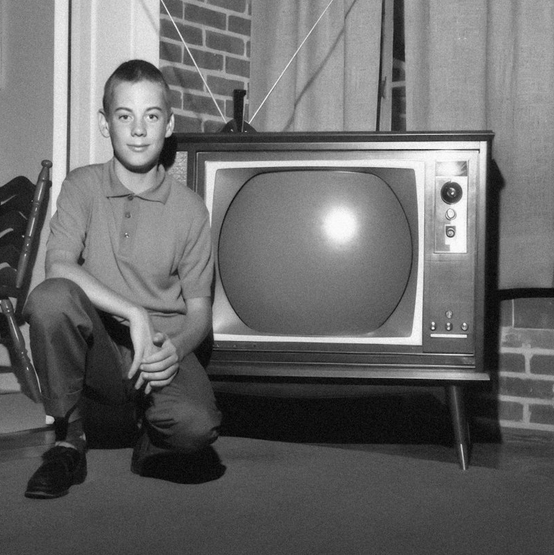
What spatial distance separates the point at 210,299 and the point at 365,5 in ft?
3.23

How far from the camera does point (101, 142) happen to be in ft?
7.24

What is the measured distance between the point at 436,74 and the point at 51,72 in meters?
1.61

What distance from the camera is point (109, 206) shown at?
1638 millimetres

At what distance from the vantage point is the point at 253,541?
120cm

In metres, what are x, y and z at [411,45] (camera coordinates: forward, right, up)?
(2.12, 0.33, 0.57)

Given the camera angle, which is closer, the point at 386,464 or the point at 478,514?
the point at 478,514

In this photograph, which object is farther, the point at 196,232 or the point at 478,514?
the point at 196,232

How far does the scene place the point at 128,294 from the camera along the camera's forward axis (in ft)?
5.30

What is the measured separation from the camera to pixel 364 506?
4.60 ft

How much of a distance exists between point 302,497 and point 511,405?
0.87 m

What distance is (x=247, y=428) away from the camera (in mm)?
2191

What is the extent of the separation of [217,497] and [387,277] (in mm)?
534

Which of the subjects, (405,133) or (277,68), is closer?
(405,133)

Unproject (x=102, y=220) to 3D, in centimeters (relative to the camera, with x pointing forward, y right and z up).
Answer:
(162, -33, 11)

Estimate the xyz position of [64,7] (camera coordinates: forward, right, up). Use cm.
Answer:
(213, -53, 67)

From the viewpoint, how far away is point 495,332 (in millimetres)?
2141

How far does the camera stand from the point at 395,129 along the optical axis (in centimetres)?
232

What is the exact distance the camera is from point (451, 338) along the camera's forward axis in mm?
1625

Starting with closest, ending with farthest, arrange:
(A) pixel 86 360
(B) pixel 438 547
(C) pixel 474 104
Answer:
1. (B) pixel 438 547
2. (A) pixel 86 360
3. (C) pixel 474 104

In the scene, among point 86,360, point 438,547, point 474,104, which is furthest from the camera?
point 474,104

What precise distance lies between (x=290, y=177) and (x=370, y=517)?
700mm

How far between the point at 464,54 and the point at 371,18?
0.29 m
